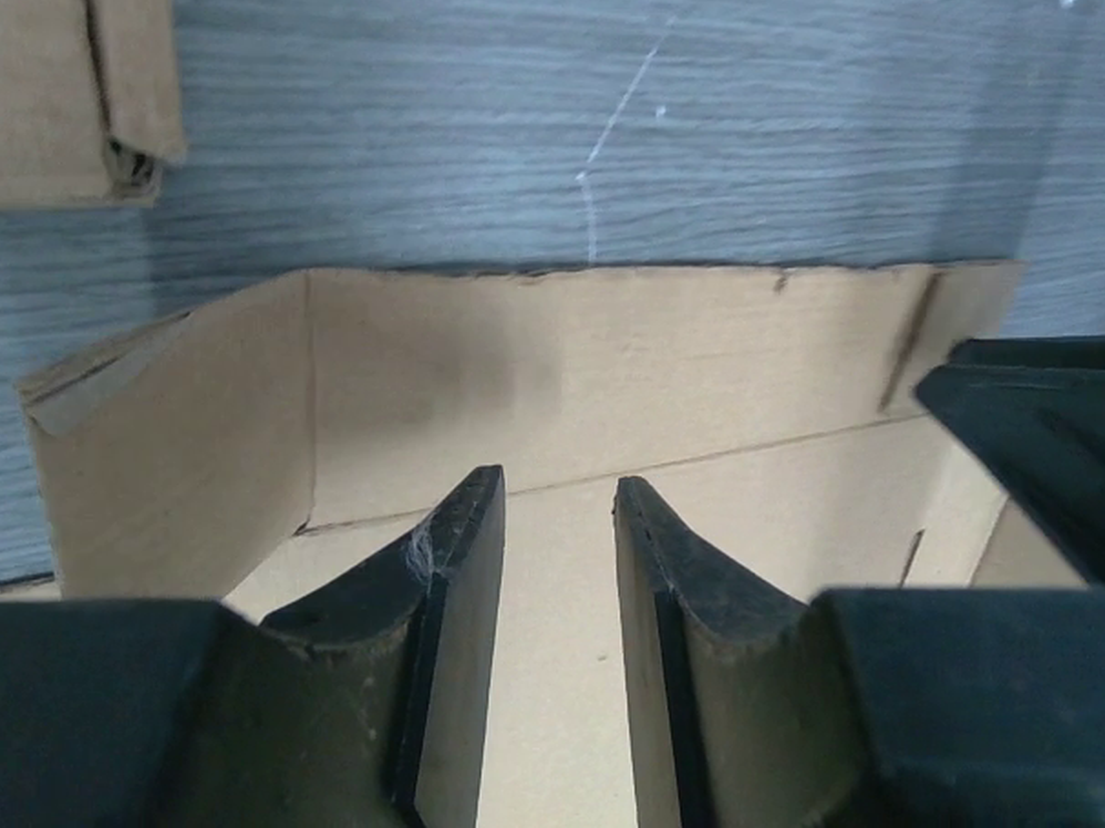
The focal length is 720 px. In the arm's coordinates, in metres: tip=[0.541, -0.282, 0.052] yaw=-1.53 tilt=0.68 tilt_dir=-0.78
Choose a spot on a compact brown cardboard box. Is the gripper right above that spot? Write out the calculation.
Compact brown cardboard box: at (77, 53)
Going straight down, the gripper lands at: (493, 421)
Offset right in the picture ≈ -0.067 m
Offset up in the picture ≈ 0.079 m
Picture right, in the arm's axes = (cos(yaw), sin(yaw)) = (cos(-1.53), sin(-1.53)) = (0.041, -0.999)
Picture up, in the arm's axes = (-sin(yaw), cos(yaw)) = (0.999, 0.041)
Move = offset right × picture right + offset up × picture up = -0.067 × (0.041, -0.999) + 0.079 × (0.999, 0.041) = (0.076, 0.070) m
New position = tip + move = (0.541, -0.282) + (0.076, 0.070) = (0.617, -0.212) m
Distance to move = √(0.076² + 0.070²) = 0.103 m
Lined up (within 0.02 m)? 0.103 ≥ 0.02, so no
